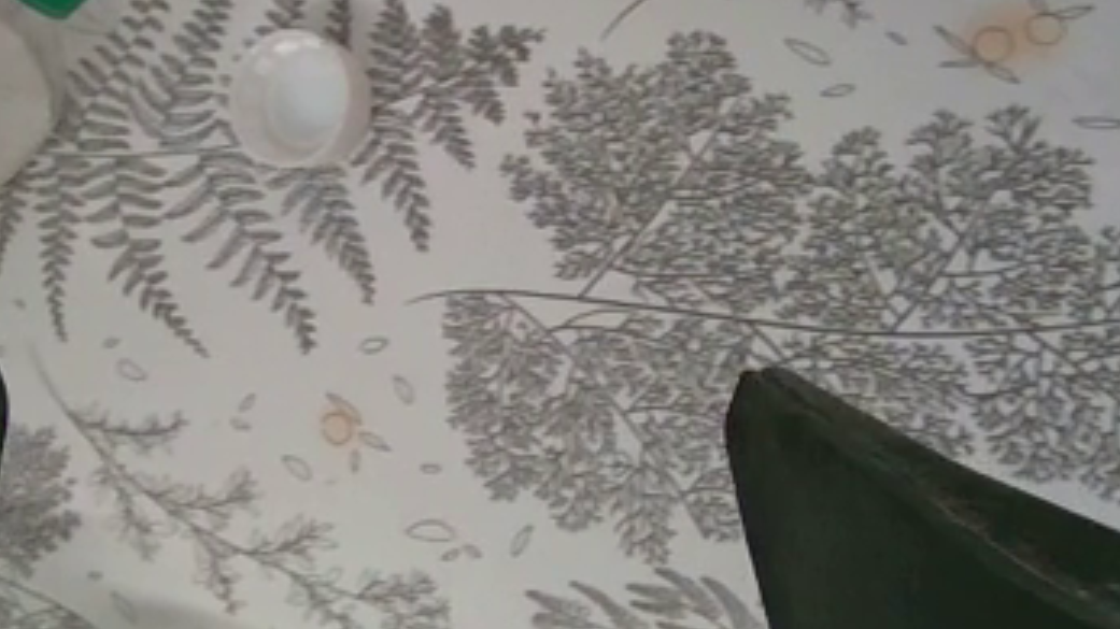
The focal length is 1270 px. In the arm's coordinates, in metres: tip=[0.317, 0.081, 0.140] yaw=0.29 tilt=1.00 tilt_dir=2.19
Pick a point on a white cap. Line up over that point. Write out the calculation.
White cap: at (301, 95)
Going straight down, the gripper lands at: (644, 347)
Gap right in the picture ≈ -0.076 m
Gap up in the picture ≈ 0.056 m
Picture right, in the arm's axes = (cos(yaw), sin(yaw)) = (cos(0.29), sin(0.29)) = (0.958, 0.286)
Picture up, in the arm's axes = (-sin(yaw), cos(yaw)) = (-0.286, 0.958)
Move = gap right × picture right + gap up × picture up = -0.076 × (0.958, 0.286) + 0.056 × (-0.286, 0.958) = (-0.089, 0.032) m
Goal = tip + move = (0.317, 0.081) + (-0.089, 0.032) = (0.228, 0.113) m
Distance to move = √((-0.089)² + 0.032²) = 0.095 m
Already lined up (within 0.02 m)? 0.095 ≥ 0.02, so no
